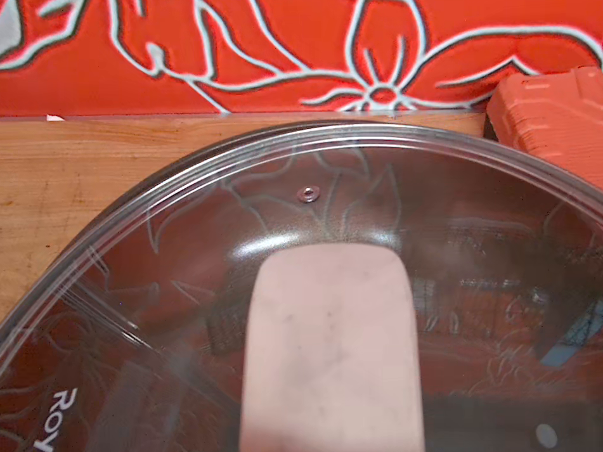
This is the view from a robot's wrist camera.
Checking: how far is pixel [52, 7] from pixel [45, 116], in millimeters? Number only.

120

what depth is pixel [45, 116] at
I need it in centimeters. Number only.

46.0

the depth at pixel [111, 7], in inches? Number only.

14.7

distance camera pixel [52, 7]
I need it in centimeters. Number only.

37.6

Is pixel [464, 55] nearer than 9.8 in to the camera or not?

nope

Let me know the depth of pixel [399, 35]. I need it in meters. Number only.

0.377

